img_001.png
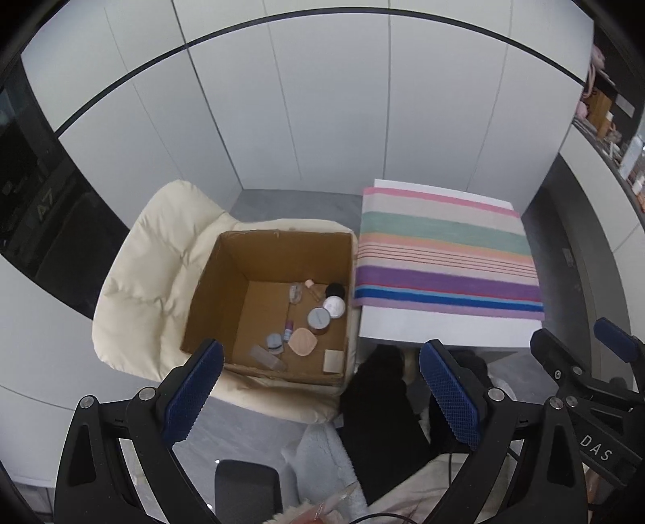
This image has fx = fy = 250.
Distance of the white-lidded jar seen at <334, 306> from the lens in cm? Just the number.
59.3
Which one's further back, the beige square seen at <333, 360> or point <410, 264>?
point <410, 264>
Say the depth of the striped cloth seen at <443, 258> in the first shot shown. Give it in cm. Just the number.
61.7
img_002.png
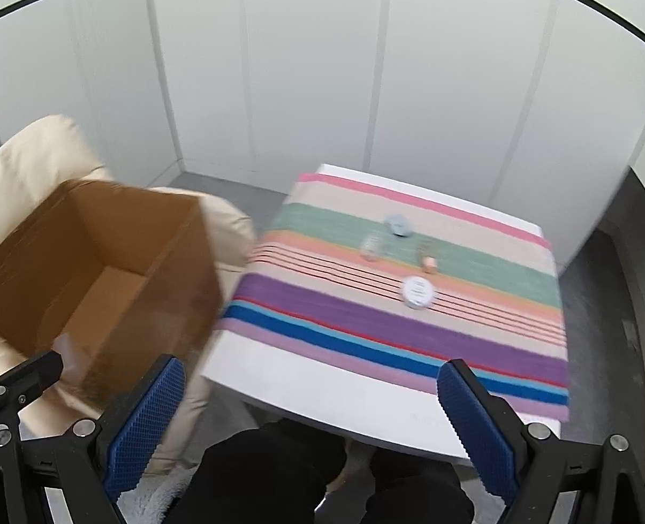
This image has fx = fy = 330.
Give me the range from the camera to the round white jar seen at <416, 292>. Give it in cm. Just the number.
49.9
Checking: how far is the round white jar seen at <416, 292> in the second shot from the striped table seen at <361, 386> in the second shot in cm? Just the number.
17.5
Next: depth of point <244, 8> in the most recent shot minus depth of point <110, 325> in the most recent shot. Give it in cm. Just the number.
33.9
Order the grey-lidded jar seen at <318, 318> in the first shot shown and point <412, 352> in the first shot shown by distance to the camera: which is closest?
grey-lidded jar seen at <318, 318> in the first shot shown
